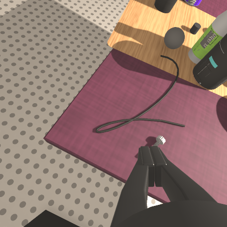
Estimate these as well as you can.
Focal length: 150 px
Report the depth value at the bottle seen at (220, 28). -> 10.1 inches.
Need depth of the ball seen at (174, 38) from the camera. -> 11.9 inches.
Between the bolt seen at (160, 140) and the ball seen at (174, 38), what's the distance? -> 8.4 inches.
